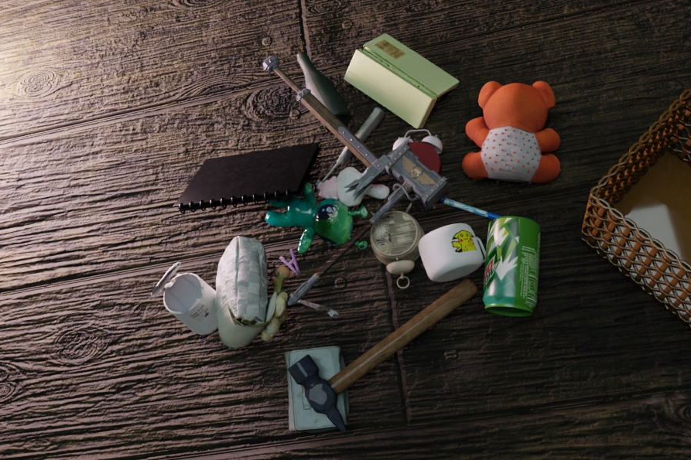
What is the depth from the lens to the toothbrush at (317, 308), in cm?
111.0
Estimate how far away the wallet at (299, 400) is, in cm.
113.6
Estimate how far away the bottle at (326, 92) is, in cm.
133.0
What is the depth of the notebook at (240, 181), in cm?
124.9
